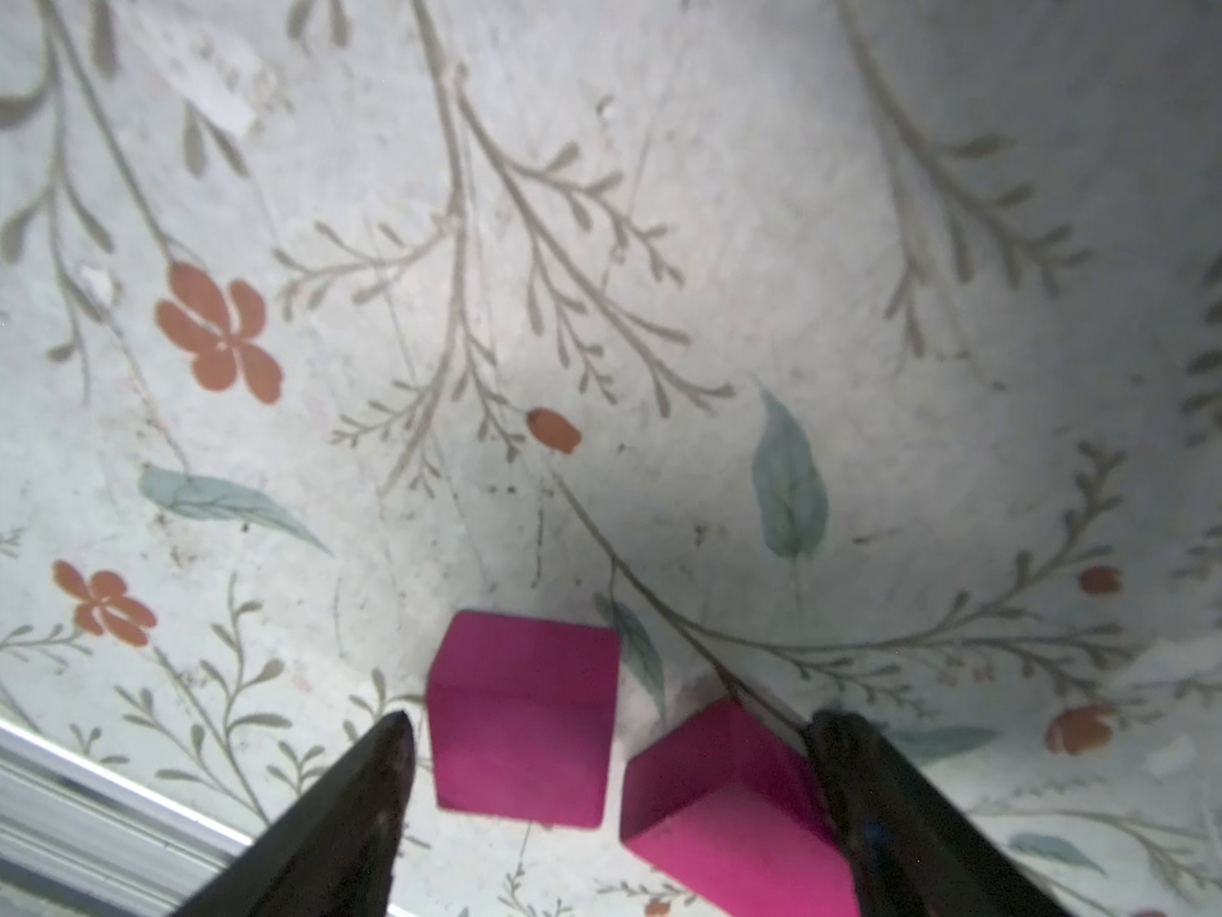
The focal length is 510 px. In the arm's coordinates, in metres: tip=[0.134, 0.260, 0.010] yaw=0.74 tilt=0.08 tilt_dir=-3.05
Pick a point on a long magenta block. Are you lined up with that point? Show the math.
Long magenta block: at (726, 811)
Going straight down, the gripper lands at: (635, 724)
Error right in the picture ≈ 0.016 m
Error up in the picture ≈ -0.002 m
Picture right, in the arm's axes = (cos(yaw), sin(yaw)) = (cos(0.74), sin(0.74)) = (0.738, 0.674)
Picture up, in the arm's axes = (-sin(yaw), cos(yaw)) = (-0.674, 0.738)
Move = error right × picture right + error up × picture up = 0.016 × (0.738, 0.674) + (-0.002) × (-0.674, 0.738) = (0.013, 0.009) m
Target = tip + move = (0.134, 0.260) + (0.013, 0.009) = (0.147, 0.269) m
Length of the move = √(0.013² + 0.009²) = 0.016 m
Lined up (within 0.02 m)? 0.016 < 0.02, so yes
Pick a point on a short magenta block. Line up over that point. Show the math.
Short magenta block: at (524, 723)
Going straight down, the gripper lands at: (635, 724)
Error right in the picture ≈ -0.017 m
Error up in the picture ≈ 0.016 m
Picture right, in the arm's axes = (cos(yaw), sin(yaw)) = (cos(0.74), sin(0.74)) = (0.738, 0.674)
Picture up, in the arm's axes = (-sin(yaw), cos(yaw)) = (-0.674, 0.738)
Move = error right × picture right + error up × picture up = -0.017 × (0.738, 0.674) + 0.016 × (-0.674, 0.738) = (-0.023, 0.000) m
Target = tip + move = (0.134, 0.260) + (-0.023, 0.000) = (0.111, 0.260) m
Length of the move = √((-0.023)² + 0.000²) = 0.023 m
Lined up before moving (within 0.02 m)? 0.023 ≥ 0.02, so no
